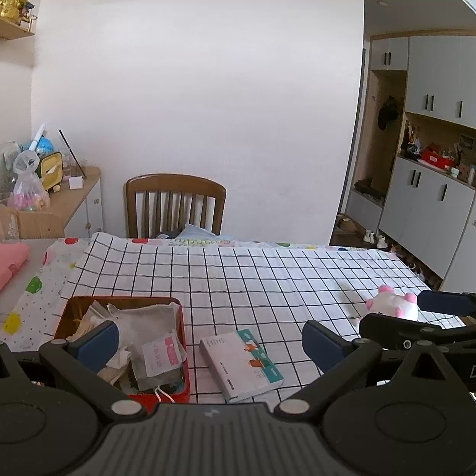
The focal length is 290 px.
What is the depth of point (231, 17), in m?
0.965
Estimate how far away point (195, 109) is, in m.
1.171
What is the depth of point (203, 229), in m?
1.293
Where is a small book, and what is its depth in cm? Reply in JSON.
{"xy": [242, 363], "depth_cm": 38.8}
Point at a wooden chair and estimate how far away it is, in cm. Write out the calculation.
Pixel: (175, 204)
Endpoints: (125, 206), (224, 206)
Size in the image = 224 - 125 = 99 px
True size ≈ 45.5 cm
Distance = focal length * true size / size in the image = 290 * 45.5 / 99 = 133.3 cm
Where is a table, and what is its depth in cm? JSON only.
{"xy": [251, 274], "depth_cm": 63.7}
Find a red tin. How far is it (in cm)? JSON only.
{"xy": [61, 324], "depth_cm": 36.8}
